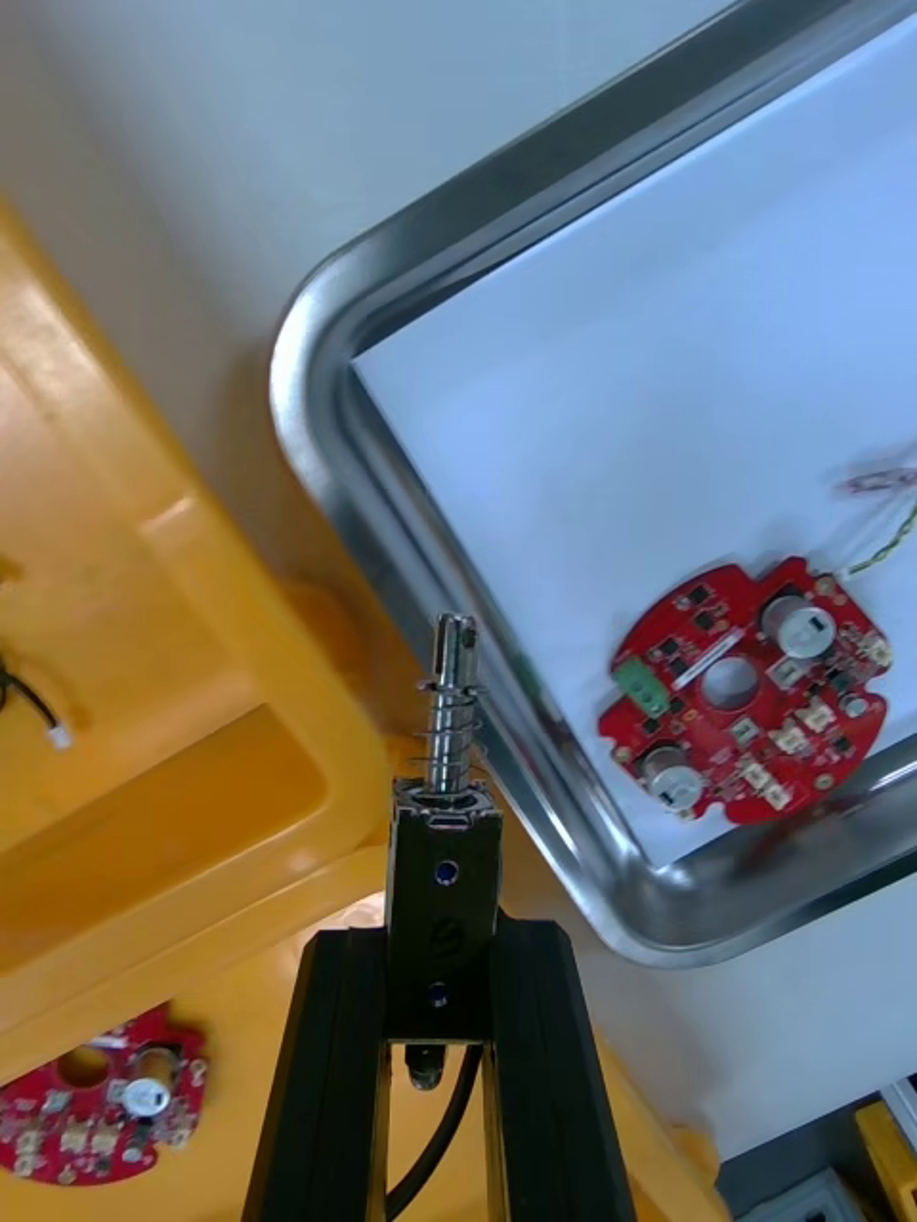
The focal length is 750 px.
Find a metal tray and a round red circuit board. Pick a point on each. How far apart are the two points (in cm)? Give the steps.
Metal tray: pixel (323, 417), depth ≈ 19.0 cm
Round red circuit board: pixel (791, 736), depth ≈ 24.2 cm
Offset across the image ≈ 17.0 cm
Depth offset = 24.2 - 19.0 = 5.2 cm
Total distance = √(offset across the image² + depth offset²) = √(17.0² + 5.2²) = 17.8 cm
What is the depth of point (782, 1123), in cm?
34.4
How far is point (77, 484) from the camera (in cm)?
21.2
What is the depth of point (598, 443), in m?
0.22
